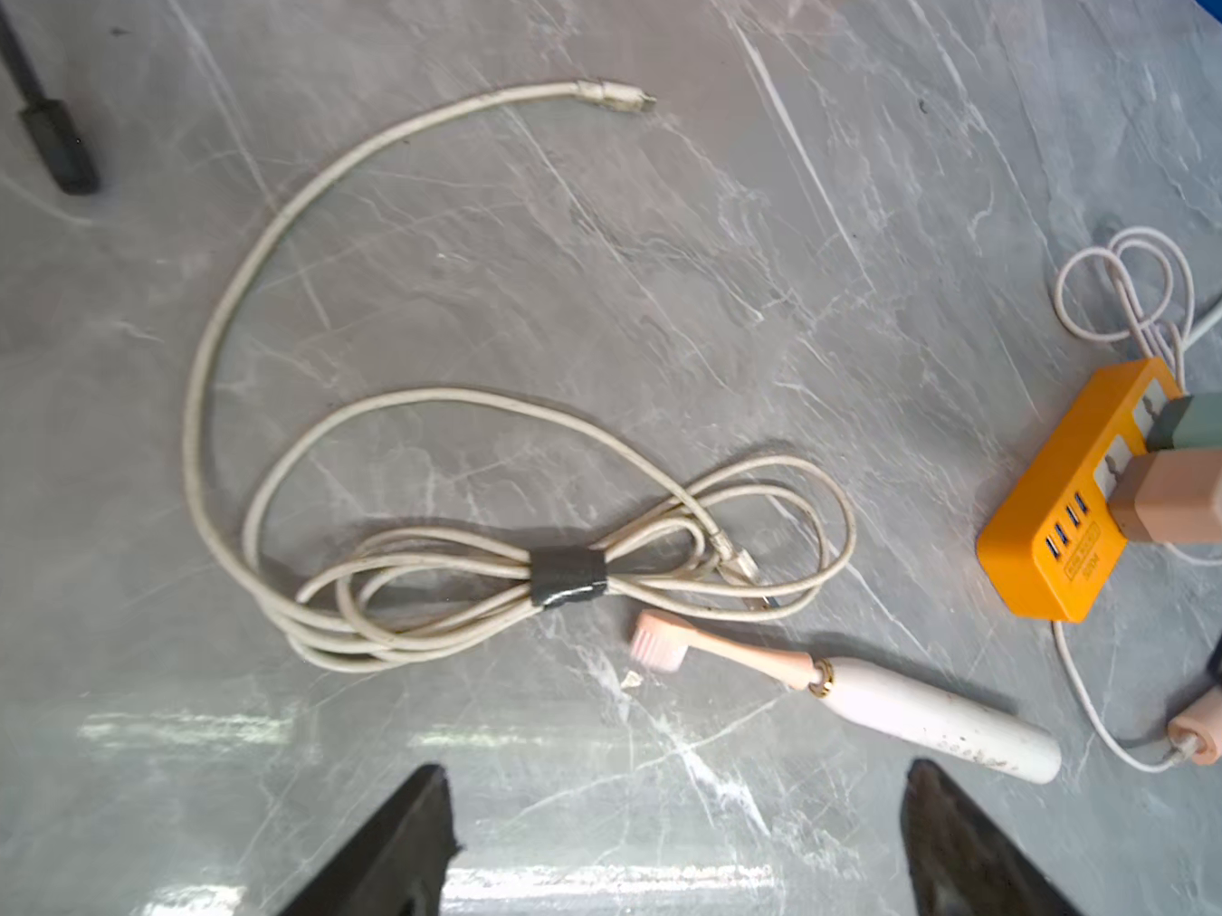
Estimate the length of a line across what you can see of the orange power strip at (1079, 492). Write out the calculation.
True size ≈ 16.0 cm
Endpoints: (1013, 611), (1155, 359)
Size in the image = sqrt((1155 - 1013)^2 + (611 - 359)^2) = 289 px
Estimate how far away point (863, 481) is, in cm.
28.4
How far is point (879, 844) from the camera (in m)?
0.266
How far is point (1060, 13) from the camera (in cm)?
39.4
